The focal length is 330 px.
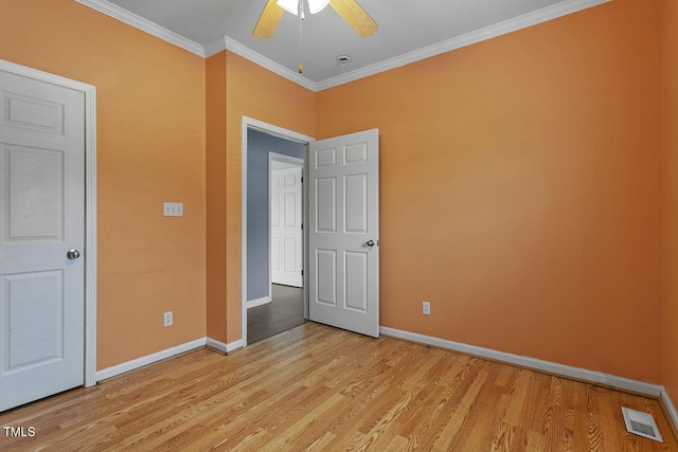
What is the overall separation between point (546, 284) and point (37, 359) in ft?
11.6

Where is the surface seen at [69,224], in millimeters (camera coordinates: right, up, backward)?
(-1806, 7, -2232)

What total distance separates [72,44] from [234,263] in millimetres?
1923

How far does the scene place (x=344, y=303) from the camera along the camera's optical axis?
3.47 metres

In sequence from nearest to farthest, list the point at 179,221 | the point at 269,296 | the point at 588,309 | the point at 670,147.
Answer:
the point at 670,147
the point at 588,309
the point at 179,221
the point at 269,296

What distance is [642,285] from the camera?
7.18ft

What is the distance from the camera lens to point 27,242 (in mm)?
2074

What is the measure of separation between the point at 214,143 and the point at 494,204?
2463 mm

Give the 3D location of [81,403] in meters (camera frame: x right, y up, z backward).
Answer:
(-1.62, -1.12, -2.10)

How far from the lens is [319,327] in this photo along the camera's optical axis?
356 cm

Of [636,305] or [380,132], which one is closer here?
[636,305]

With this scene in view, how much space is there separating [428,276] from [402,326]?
22.4 inches

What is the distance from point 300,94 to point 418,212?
184 centimetres

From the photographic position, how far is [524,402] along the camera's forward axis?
2.11 meters

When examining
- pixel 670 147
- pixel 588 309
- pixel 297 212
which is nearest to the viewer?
pixel 670 147

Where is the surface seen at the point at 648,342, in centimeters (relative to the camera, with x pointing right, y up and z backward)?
(202, -76, -217)

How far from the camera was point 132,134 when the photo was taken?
8.40ft

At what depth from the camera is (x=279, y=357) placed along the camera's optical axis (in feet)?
9.21

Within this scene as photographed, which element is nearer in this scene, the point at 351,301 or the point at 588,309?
the point at 588,309

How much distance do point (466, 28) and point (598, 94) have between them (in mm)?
1103

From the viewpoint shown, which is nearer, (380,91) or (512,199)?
(512,199)

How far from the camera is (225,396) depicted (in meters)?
2.19

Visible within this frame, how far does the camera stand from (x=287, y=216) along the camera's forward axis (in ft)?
19.3
